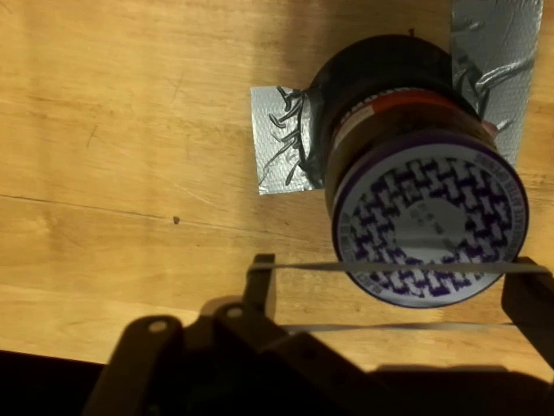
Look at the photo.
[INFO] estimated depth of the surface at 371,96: 19.2 cm
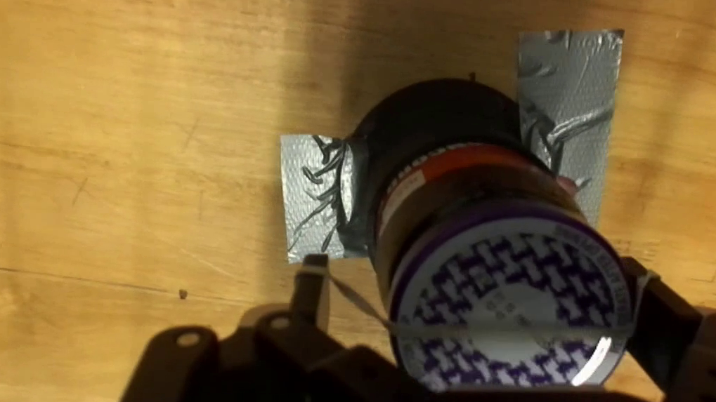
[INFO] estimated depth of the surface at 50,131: 26.6 cm
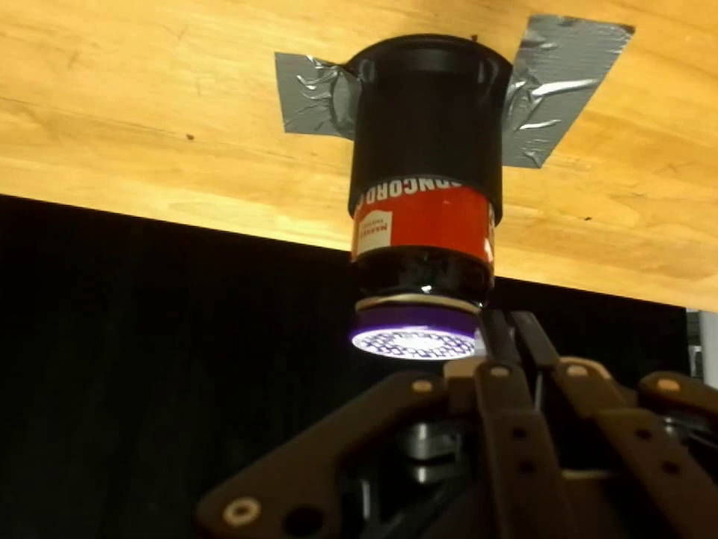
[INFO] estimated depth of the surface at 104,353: 66.5 cm
